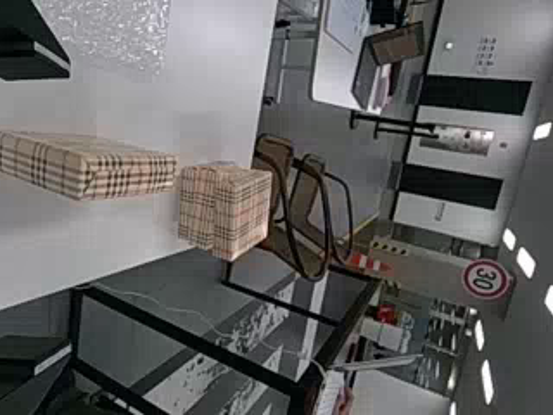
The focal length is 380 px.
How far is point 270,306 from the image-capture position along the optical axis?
3.35 meters

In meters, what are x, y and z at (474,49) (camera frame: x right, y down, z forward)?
(4.328, -3.485, 8.532)

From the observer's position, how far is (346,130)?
4529mm

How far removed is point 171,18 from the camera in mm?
417

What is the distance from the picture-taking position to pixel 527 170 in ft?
26.34

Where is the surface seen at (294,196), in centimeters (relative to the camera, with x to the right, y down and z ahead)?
(9.3, -6.1, 205.2)

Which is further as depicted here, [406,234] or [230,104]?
[406,234]

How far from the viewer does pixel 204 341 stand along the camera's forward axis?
1089 millimetres

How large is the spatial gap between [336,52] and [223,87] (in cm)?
86.5

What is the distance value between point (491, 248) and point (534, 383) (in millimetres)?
4610

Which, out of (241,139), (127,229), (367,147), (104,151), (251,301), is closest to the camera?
(104,151)

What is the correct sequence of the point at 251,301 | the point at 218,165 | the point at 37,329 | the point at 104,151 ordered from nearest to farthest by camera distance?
the point at 104,151 → the point at 218,165 → the point at 37,329 → the point at 251,301

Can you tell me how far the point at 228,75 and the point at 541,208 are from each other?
734.0 cm

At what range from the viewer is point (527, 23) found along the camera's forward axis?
26.429ft

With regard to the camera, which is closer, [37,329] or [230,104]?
[230,104]

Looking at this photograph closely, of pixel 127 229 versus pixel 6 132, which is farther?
pixel 127 229

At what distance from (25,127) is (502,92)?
32.592ft

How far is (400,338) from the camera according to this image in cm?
155.1

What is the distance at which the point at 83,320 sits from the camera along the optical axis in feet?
4.75

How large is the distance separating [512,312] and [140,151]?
7639mm

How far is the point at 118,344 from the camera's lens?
1670mm

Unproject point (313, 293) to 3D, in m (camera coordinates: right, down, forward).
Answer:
(0.447, 1.055, 4.680)

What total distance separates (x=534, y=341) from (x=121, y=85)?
248.08 inches
